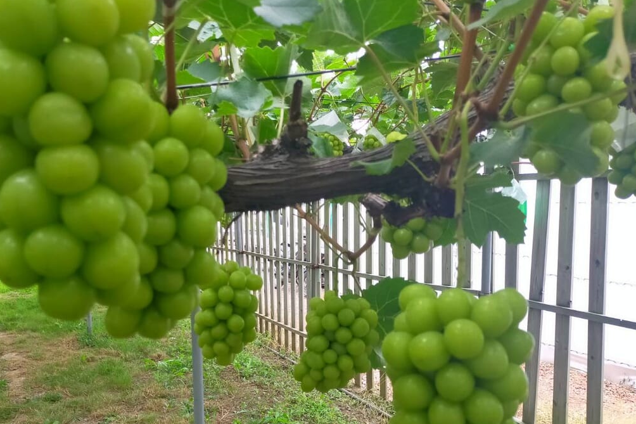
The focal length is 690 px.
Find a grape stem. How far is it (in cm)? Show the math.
Position in the image: (460, 201)
Opposite edges: (460, 287), (467, 102)
Size in the image = √((467 - 460)² + (287 - 102)²) = 185 px
Real size ≈ 16.1 cm
Depth = focal length × real size / size in the image = 690 × 16.1 / 185 = 60.0 cm
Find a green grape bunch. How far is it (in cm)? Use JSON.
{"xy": [455, 395], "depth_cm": 55.0}
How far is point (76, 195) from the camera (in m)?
0.41
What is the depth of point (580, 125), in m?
0.63
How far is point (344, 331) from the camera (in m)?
0.86
